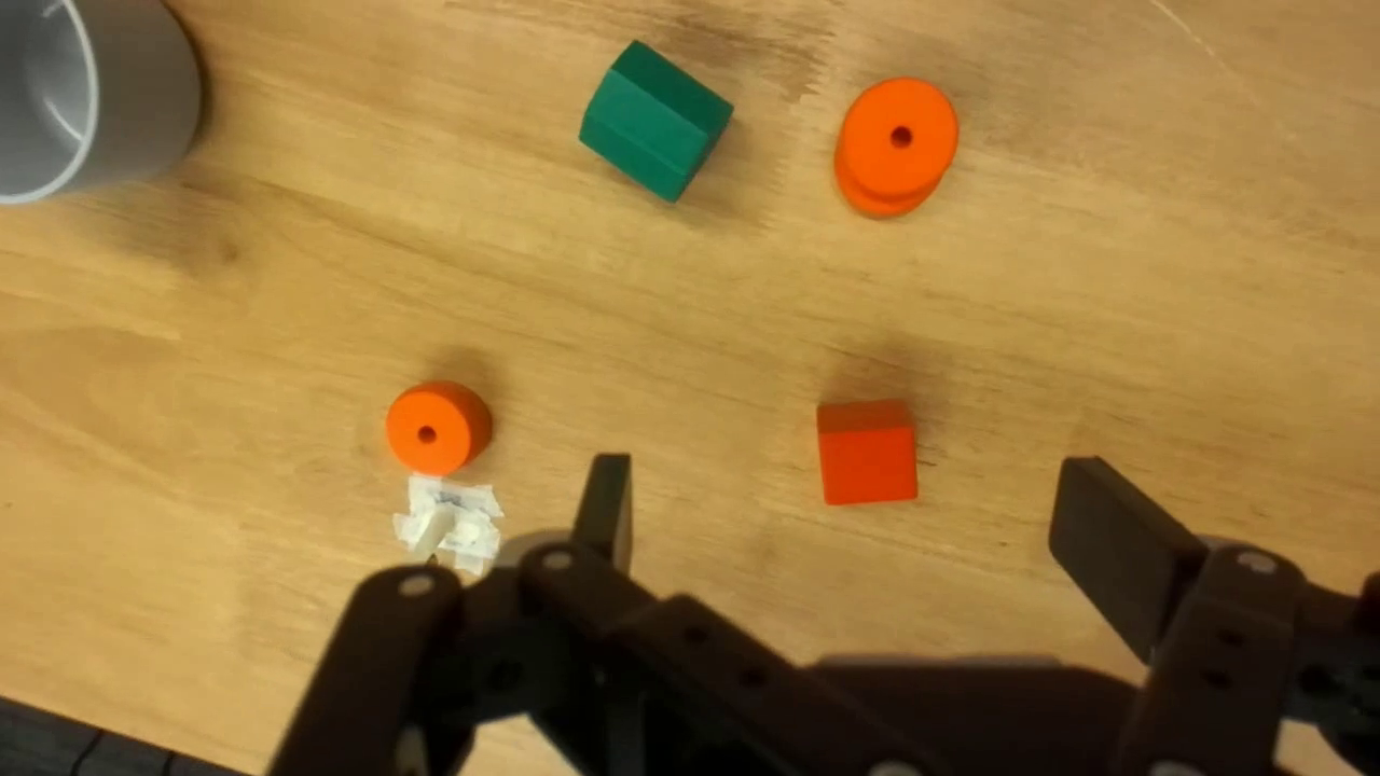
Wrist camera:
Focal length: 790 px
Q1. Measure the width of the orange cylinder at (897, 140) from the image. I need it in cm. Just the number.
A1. 3.7

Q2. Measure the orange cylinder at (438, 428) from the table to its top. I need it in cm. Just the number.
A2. 2.1

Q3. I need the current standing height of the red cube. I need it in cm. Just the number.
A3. 3.4

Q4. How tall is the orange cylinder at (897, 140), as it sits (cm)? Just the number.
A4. 2.2

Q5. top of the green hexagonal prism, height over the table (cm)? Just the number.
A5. 3.9

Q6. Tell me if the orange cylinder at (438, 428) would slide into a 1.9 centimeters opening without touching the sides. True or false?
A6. False

